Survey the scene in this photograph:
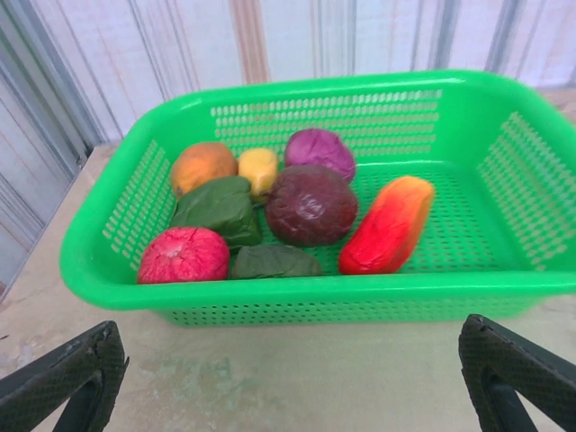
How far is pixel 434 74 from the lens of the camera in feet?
1.178

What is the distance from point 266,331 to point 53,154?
1.415 ft

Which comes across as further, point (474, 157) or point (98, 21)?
point (98, 21)

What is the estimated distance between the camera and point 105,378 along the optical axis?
0.281ft

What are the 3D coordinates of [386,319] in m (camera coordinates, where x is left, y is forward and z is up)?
(-0.078, 0.269, -0.082)

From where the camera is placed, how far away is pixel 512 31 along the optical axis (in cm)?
48.1

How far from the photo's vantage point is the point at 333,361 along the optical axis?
25.8 centimetres

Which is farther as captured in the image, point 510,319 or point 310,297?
point 510,319

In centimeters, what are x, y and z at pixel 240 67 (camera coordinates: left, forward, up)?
(6.2, 49.9, 20.8)

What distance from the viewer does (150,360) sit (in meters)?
0.274

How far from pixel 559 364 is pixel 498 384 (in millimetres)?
21

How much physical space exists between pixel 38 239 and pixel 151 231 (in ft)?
0.565

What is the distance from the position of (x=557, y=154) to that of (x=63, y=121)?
59.4 centimetres

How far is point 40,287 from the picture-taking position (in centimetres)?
34.0

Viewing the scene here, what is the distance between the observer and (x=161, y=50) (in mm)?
478

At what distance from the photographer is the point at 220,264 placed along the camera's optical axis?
0.857 ft

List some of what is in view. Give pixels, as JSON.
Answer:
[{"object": "green mesh basket", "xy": [504, 100]}]

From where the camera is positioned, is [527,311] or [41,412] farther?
[527,311]
